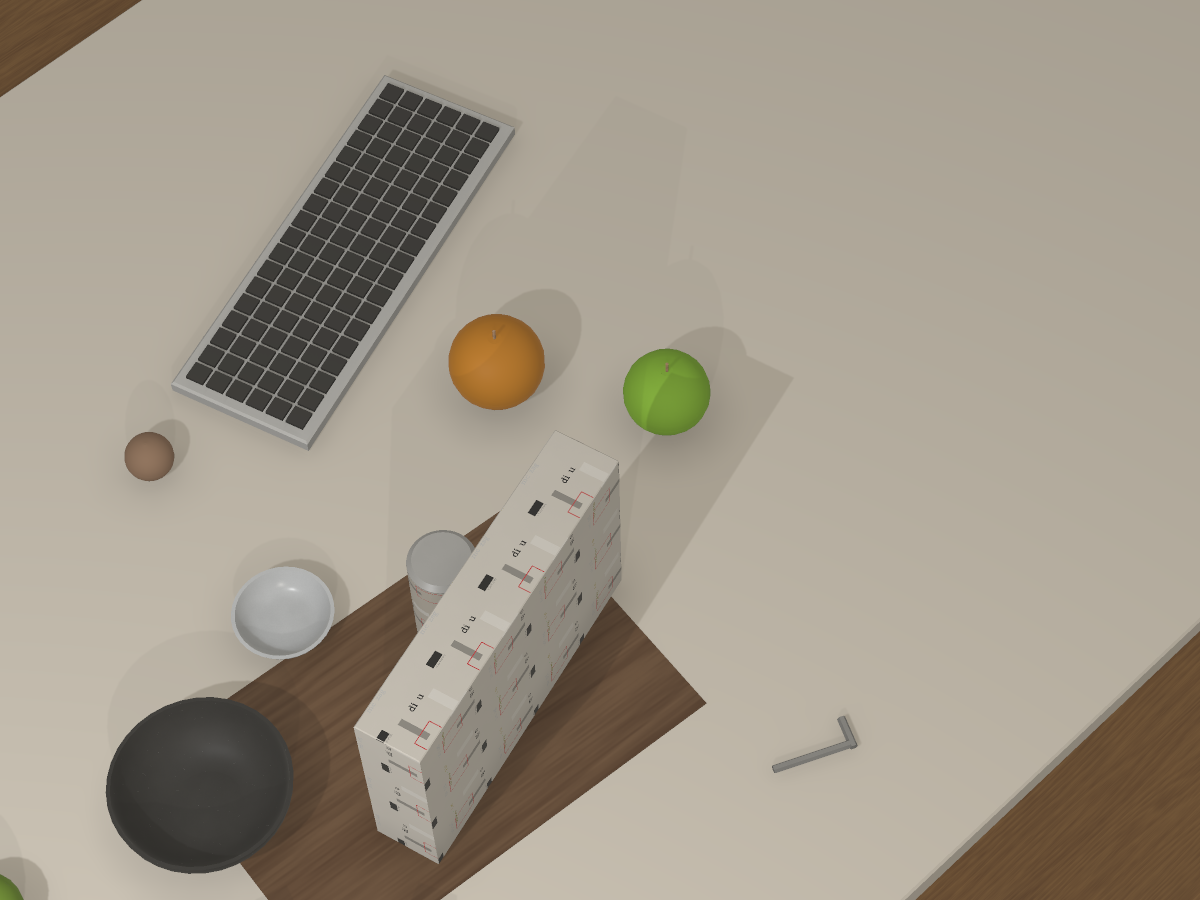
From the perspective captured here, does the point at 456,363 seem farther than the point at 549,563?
Yes

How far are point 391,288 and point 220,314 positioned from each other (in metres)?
0.144

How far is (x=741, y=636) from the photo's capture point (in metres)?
2.081

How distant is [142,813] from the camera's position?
2001 mm

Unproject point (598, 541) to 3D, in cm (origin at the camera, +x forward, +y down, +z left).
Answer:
(199.2, 6.8, 0.1)

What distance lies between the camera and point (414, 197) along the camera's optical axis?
7.473ft

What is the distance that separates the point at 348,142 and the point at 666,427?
0.406 meters

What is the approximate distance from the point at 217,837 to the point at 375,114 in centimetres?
67.4

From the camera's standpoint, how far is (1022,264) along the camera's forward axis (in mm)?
2253

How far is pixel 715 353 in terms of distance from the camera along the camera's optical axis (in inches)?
87.13

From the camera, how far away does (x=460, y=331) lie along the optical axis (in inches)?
85.07

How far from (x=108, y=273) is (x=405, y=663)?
0.573 m

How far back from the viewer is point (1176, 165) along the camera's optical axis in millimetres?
2302

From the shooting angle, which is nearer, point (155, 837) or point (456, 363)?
point (155, 837)

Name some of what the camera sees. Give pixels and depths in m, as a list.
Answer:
- hex key [821, 752]: 2.023 m
- ball [149, 456]: 2.130 m

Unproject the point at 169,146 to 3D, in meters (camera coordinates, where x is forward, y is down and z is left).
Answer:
(2.331, -0.265, 0.376)

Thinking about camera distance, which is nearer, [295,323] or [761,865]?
[761,865]

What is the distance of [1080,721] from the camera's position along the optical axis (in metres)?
2.039
